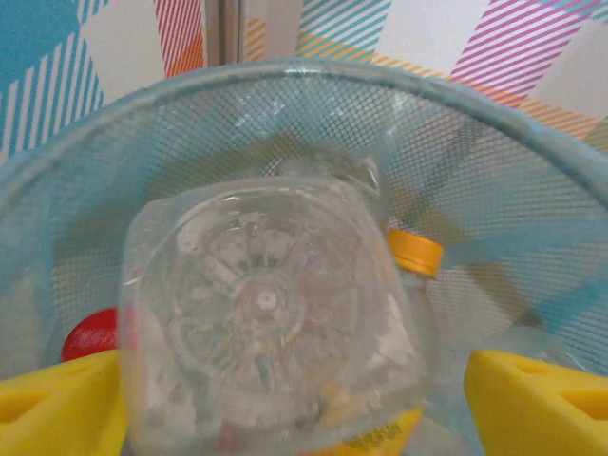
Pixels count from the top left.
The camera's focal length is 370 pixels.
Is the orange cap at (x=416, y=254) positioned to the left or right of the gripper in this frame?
Right

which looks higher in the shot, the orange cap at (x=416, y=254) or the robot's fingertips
The orange cap at (x=416, y=254)

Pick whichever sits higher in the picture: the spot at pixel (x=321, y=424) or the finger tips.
The finger tips

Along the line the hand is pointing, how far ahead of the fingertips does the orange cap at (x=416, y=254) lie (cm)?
9.4cm

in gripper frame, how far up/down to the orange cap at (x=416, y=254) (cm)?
2.1cm down

